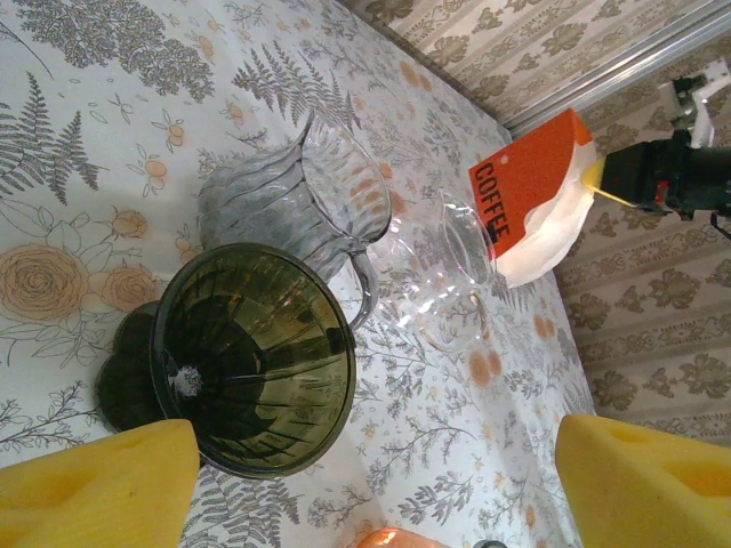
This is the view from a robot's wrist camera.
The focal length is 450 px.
Input: Along the approach direction, how far must the gripper still advance to reach the pack @ (531, 200)? Report lengths in mm. No need to be exact. Digits only.
Output: 382
Input: Tell me the sideways offset of the pack @ (531, 200) relative to the end effector. Report lengths in mm. No need to be exact.
Output: right by 166
